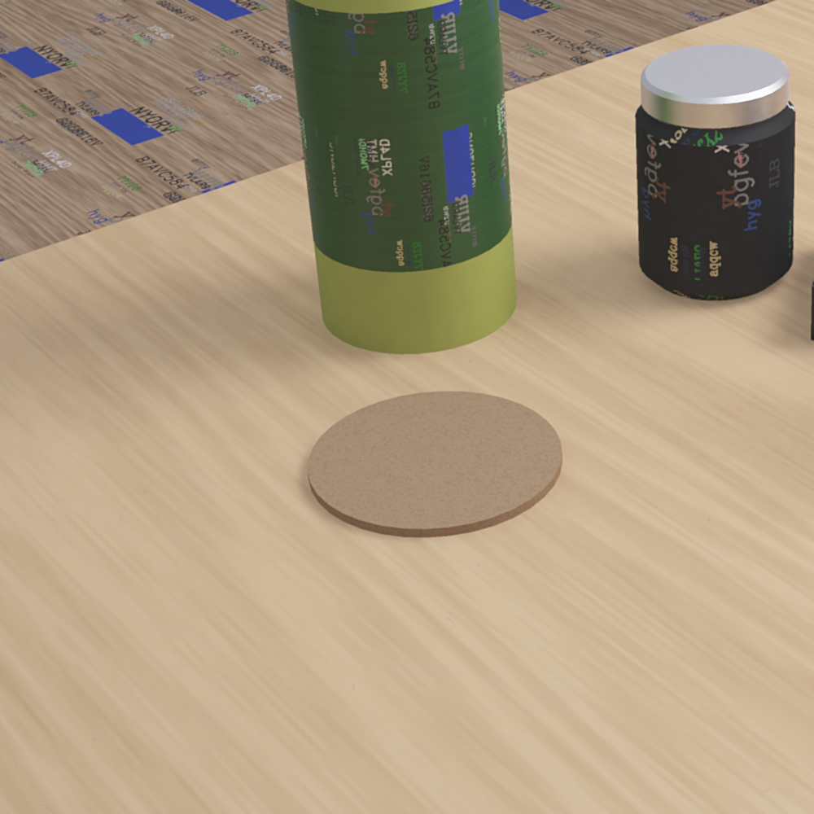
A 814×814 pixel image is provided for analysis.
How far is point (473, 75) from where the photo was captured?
85.3 cm

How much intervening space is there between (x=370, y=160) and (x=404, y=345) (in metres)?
0.087

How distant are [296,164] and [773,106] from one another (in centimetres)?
29.3

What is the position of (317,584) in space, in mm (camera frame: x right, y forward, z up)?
(-33, 765, -65)

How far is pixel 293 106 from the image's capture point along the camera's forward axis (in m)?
2.978

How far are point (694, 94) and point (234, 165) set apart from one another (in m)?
1.980

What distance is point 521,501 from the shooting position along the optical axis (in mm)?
794

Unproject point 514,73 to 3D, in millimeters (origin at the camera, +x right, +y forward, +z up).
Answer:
(155, 3015, 480)

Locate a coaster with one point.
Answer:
[435,464]

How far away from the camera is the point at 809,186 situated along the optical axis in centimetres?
101.5

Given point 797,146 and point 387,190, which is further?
point 797,146

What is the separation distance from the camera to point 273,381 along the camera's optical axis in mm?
895

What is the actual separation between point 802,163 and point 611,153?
9.6 centimetres

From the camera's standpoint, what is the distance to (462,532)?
0.785m

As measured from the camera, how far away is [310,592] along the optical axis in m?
0.761

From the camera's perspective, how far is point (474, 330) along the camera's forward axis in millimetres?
908

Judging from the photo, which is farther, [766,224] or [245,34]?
[245,34]

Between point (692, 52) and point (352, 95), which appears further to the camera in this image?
point (692, 52)
